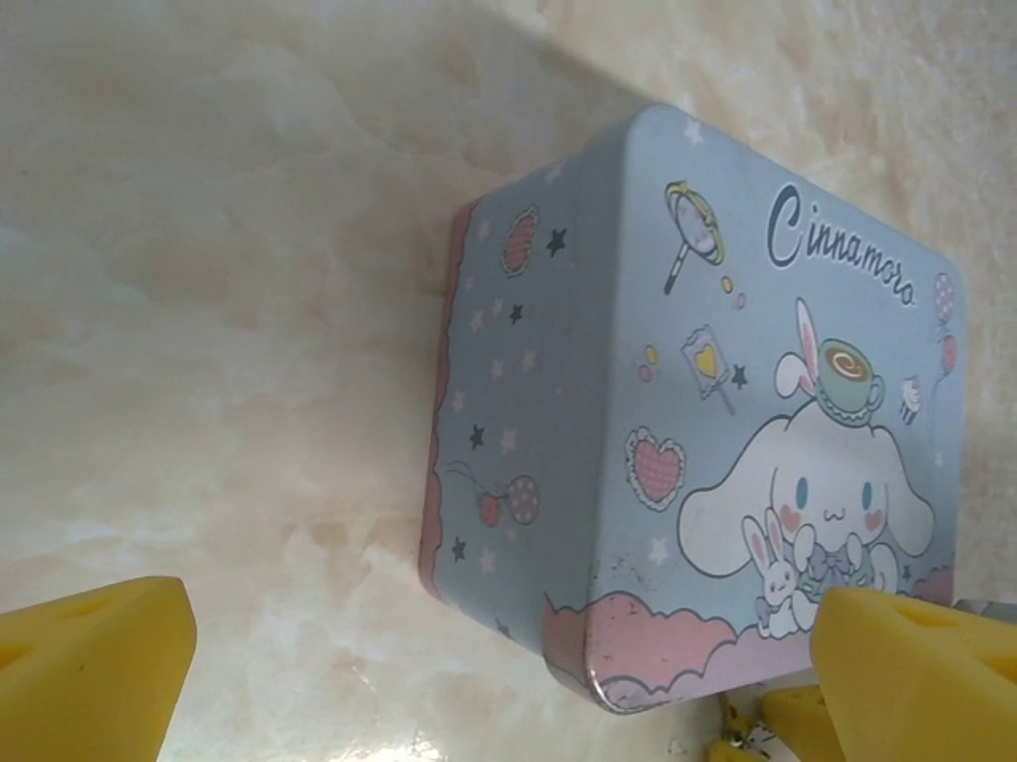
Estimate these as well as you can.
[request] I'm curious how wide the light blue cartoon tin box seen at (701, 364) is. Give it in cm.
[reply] 12.6
